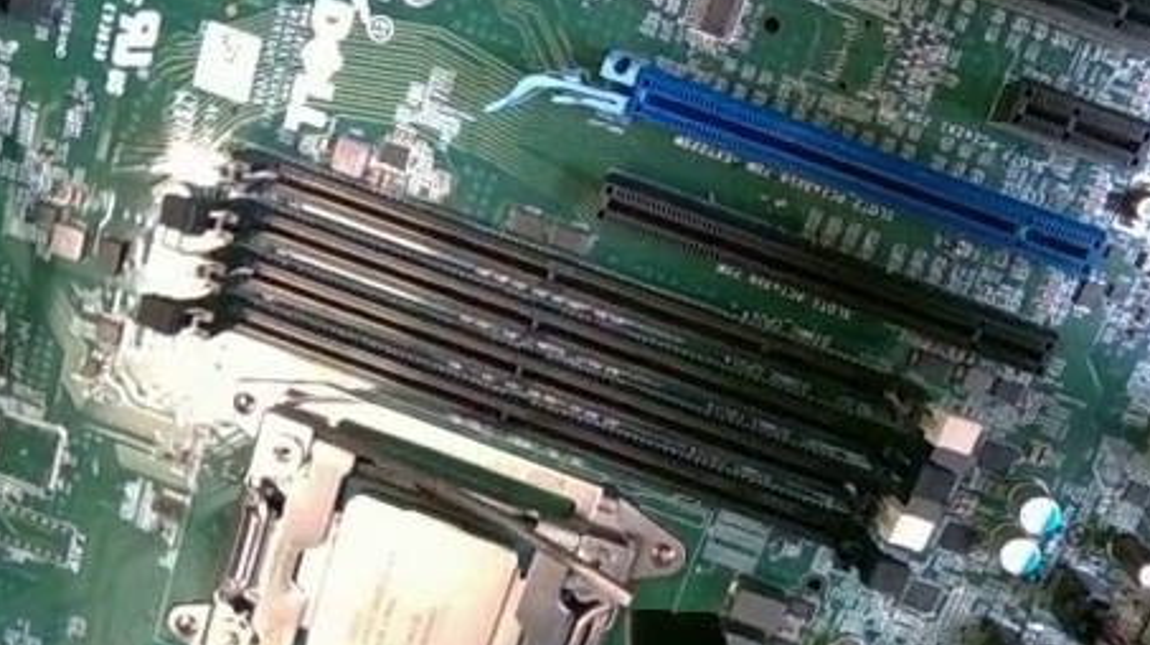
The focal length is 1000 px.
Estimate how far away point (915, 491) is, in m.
0.184
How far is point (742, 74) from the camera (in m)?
0.186
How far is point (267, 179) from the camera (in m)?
0.193
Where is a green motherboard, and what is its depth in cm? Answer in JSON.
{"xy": [90, 227], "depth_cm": 20.5}
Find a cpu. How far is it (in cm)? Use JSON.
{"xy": [402, 608], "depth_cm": 21.0}
